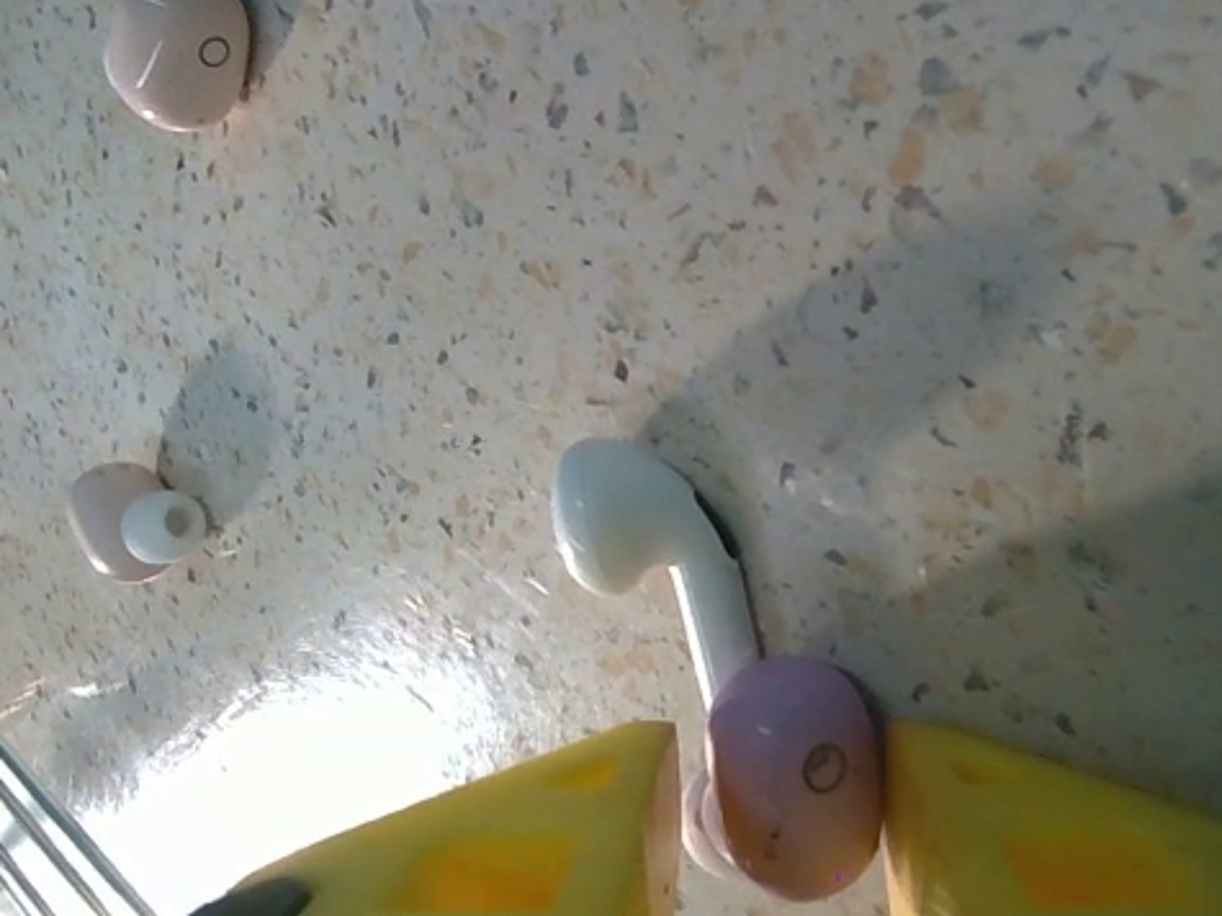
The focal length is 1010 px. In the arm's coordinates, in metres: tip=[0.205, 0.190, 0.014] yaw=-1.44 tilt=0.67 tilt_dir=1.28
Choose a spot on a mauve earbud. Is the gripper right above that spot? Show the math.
Mauve earbud: at (796, 775)
Spot straight below the gripper: (780, 773)
Error right in the picture ≈ 0.003 m
Error up in the picture ≈ 0.003 m
Picture right, in the arm's axes = (cos(yaw), sin(yaw)) = (cos(-1.44), sin(-1.44)) = (0.130, -0.991)
Picture up, in the arm's axes = (-sin(yaw), cos(yaw)) = (0.991, 0.130)
Move = error right · picture right + error up · picture up = 0.003 · (0.130, -0.991) + 0.003 · (0.991, 0.130) = (0.003, -0.003) m
Goal = tip + move = (0.205, 0.190) + (0.003, -0.003) = (0.208, 0.187) m
Distance to move = √(0.003² + (-0.003)²) = 0.004 m
Lined up (within 0.02 m)? 0.004 < 0.02, so yes
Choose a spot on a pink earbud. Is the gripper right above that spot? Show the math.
Pink earbud: at (176, 42)
Spot straight below the gripper: (780, 773)
Error right in the picture ≈ -0.088 m
Error up in the picture ≈ 0.072 m
Picture right, in the arm's axes = (cos(yaw), sin(yaw)) = (cos(-1.44), sin(-1.44)) = (0.130, -0.991)
Picture up, in the arm's axes = (-sin(yaw), cos(yaw)) = (0.991, 0.130)
Move = error right · picture right + error up · picture up = -0.088 · (0.130, -0.991) + 0.072 · (0.991, 0.130) = (0.060, 0.097) m
Goal = tip + move = (0.205, 0.190) + (0.060, 0.097) = (0.265, 0.287) m
Distance to move = √(0.060² + 0.097²) = 0.114 m
Lined up (within 0.02 m)? 0.114 ≥ 0.02, so no
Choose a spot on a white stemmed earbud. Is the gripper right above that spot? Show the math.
White stemmed earbud: at (647, 544)
Spot straight below the gripper: (780, 773)
Error right in the picture ≈ -0.016 m
Error up in the picture ≈ 0.019 m
Picture right, in the arm's axes = (cos(yaw), sin(yaw)) = (cos(-1.44), sin(-1.44)) = (0.130, -0.991)
Picture up, in the arm's axes = (-sin(yaw), cos(yaw)) = (0.991, 0.130)
Move = error right · picture right + error up · picture up = -0.016 · (0.130, -0.991) + 0.019 · (0.991, 0.130) = (0.017, 0.018) m
Goal = tip + move = (0.205, 0.190) + (0.017, 0.018) = (0.222, 0.208) m
Distance to move = √(0.017² + 0.018²) = 0.025 m
Lined up (within 0.02 m)? 0.025 ≥ 0.02, so no
